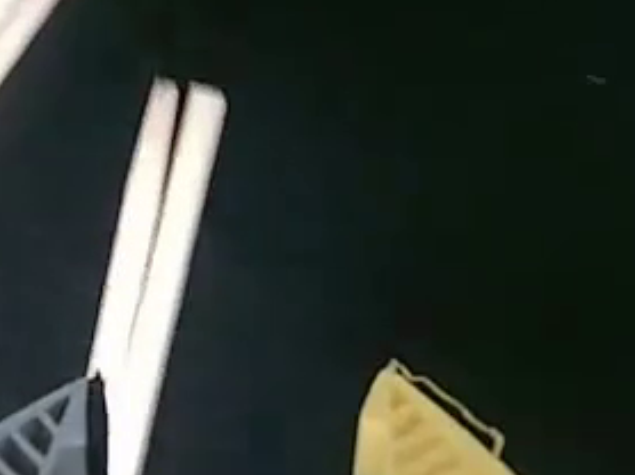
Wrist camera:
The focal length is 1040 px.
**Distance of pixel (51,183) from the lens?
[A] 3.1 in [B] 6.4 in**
[B]

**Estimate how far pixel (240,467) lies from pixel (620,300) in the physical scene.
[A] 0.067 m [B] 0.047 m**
[A]

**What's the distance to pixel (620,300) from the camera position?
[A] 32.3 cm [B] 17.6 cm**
[B]

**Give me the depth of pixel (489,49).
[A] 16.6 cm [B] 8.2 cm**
[A]

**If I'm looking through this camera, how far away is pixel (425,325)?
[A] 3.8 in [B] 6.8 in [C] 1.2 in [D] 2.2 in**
[B]

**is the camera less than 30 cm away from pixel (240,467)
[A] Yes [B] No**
[A]

